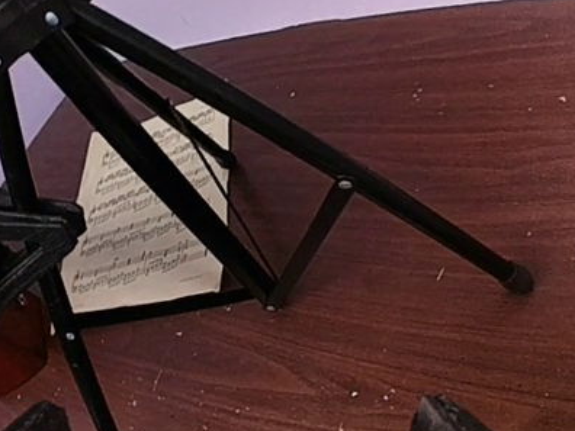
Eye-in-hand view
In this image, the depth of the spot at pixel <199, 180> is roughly 50.2 centimetres.
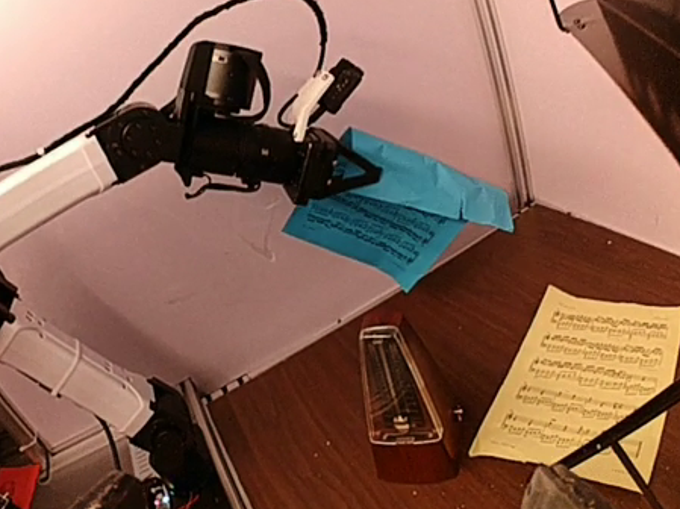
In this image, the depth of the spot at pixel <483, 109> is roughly 89.4 centimetres.
